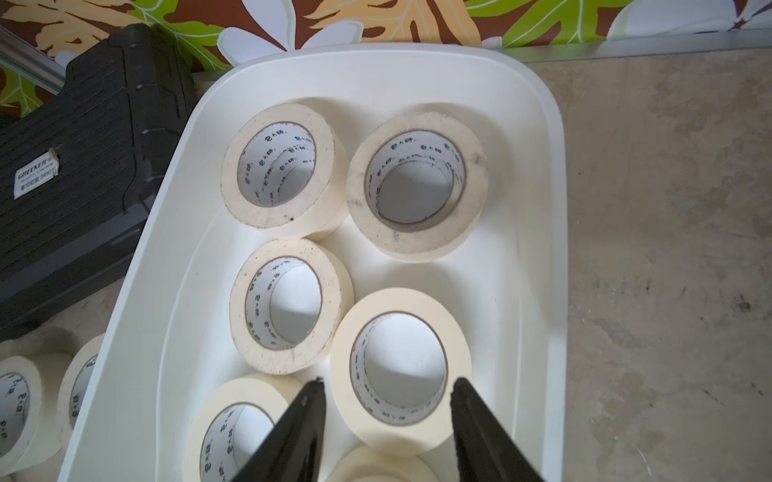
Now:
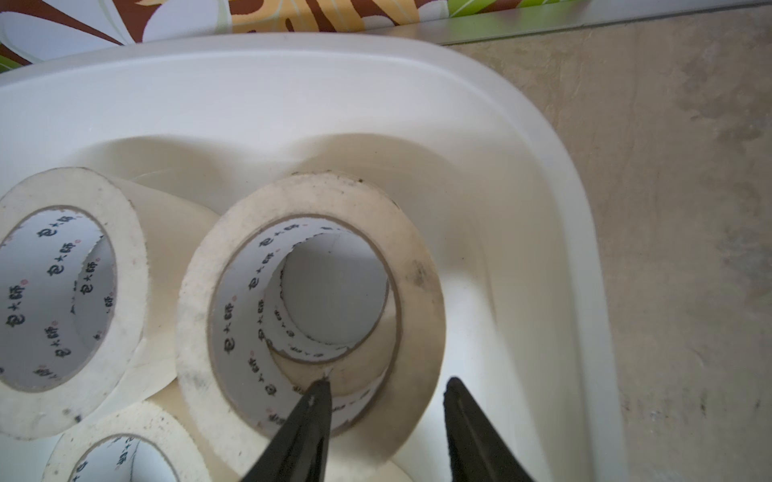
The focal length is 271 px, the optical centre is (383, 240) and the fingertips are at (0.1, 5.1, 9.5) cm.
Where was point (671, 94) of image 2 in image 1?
[645, 101]
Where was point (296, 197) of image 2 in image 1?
[416, 121]
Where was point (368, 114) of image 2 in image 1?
[453, 89]
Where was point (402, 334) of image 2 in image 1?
[465, 185]
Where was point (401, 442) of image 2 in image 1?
[460, 232]
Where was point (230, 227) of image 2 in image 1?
[379, 134]
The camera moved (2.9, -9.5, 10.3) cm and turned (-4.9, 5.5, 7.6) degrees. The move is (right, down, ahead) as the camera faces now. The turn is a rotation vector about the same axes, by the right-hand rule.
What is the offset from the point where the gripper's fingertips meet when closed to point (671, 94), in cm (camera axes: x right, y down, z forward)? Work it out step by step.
Match in image 1: (645, 101)
Lens distortion: small
Without the rotation = (645, 101) rotated by (4.9, -5.5, -7.6) degrees = (590, 52)
Shift in x = 590 - 671 = -81 px
Pixels from centre = 590 - 383 = 207 px
Depth = (focal length × move right - pixels from centre × move ahead) / shift = (271 × 2.9 - 207 × 10.3) / (-81) = (785.9 - 2132.1) / (-81) = -1346.2 / (-81) = 16.6 cm
Right of the camera ≈ 17.7 cm
Down from the camera ≈ -8.4 cm
From the fingertips = (right, down, depth) - fingertips = (17.7, -8.4, 16.6) - (0.1, 5.1, 9.5) = (17.6, -13.5, 7.1) cm
Between the fingers? no
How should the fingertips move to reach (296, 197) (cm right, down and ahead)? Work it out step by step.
Match in image 1: (416, 121)
Lens distortion: small, but non-square pixels can throw off triangulation
Depth ≈ 11.4 cm
Right of the camera = (x - centre x) × depth / focal length = (296 - 383) × 11.4 / 271 = -3.7 cm
Down from the camera = (y - centre y) × depth / focal length = (197 - 240) × 11.4 / 271 = -1.8 cm
From the fingertips = (right, down, depth) - fingertips = (-3.7, -1.8, 11.4) - (0.1, 5.1, 9.5) = (-3.8, -6.9, 1.9) cm
Between the fingers? no
